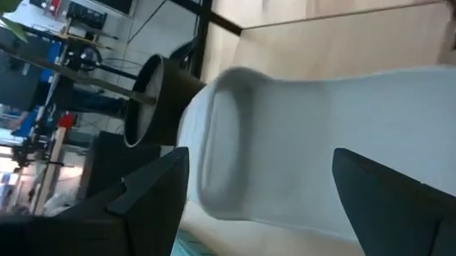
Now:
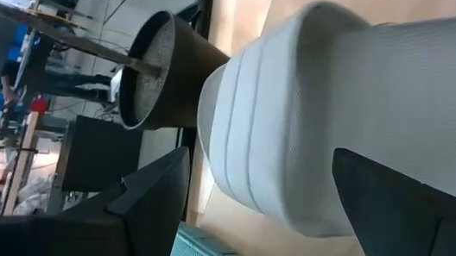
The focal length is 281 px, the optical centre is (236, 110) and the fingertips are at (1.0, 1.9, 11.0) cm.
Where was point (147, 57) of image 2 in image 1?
[148, 87]
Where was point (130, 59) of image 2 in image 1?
[132, 92]
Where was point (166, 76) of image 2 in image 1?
[155, 107]
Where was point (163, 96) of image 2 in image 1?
[154, 122]
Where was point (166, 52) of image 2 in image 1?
[158, 87]
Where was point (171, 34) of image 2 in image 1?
[161, 75]
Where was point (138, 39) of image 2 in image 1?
[140, 75]
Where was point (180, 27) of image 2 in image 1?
[168, 69]
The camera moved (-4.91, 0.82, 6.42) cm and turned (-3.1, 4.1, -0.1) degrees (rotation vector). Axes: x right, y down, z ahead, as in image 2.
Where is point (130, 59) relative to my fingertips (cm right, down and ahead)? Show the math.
Same point in image 1: (132, 92)
Lens distortion: small
With the camera's turn undone = (132, 92) rotated by (3.1, -4.1, 0.1) degrees = (108, 76)
Parallax in x = 108 - 130 = -22 px
Pixels from centre = 108 - 236 = -128 px
Depth = (focal length * move right - pixels from centre * move ahead) / parallax = (281 * (-4.91) - (-128) * 6.42) / (-22) = (-1379.71 - (-821.76)) / (-22) = -557.95 / (-22) = 25.4 cm
Right of the camera = (x - centre x) * depth / focal length = (130 - 236) * 25.4 / 281 = -9.6 cm
Down from the camera = (y - centre y) * depth / focal length = (59 - 110) * 25.4 / 281 = -4.6 cm
From the fingertips = (right, down, depth) - fingertips = (-9.6, -4.6, 25.4) - (1.0, 1.9, 11.0) = (-10.6, -6.5, 14.4) cm
Is that point where the fingertips would close? no
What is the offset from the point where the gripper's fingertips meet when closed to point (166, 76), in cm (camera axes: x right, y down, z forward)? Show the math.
Same point in image 1: (155, 107)
Lens distortion: small
With the camera's turn undone = (155, 107) rotated by (3.1, -4.1, 0.1) degrees = (133, 91)
Parallax in x = 133 - 166 = -33 px
Pixels from centre = 133 - 236 = -103 px
Depth = (focal length * move right - pixels from centre * move ahead) / parallax = (281 * (-4.91) - (-103) * 6.42) / (-33) = (-1379.71 - (-661.26)) / (-33) = -718.45 / (-33) = 21.8 cm
Right of the camera = (x - centre x) * depth / focal length = (166 - 236) * 21.8 / 281 = -5.4 cm
Down from the camera = (y - centre y) * depth / focal length = (76 - 110) * 21.8 / 281 = -2.6 cm
From the fingertips = (right, down, depth) - fingertips = (-5.4, -2.6, 21.8) - (1.0, 1.9, 11.0) = (-6.4, -4.5, 10.8) cm
Is that point where the fingertips would close? no
